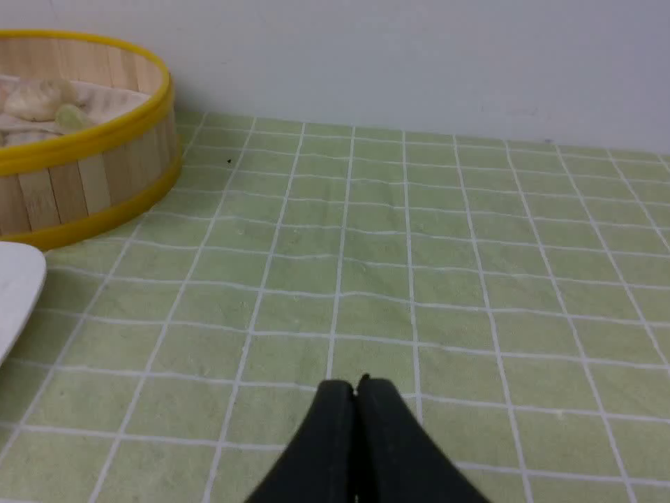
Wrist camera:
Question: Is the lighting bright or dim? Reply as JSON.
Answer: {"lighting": "dim"}

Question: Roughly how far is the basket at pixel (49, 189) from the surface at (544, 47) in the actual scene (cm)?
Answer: 41.9

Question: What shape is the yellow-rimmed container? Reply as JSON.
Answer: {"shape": "round"}

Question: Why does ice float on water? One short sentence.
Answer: Ice is less dense than liquid water.

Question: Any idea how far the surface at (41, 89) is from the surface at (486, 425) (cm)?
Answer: 45.4

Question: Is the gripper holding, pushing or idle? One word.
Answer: Idle

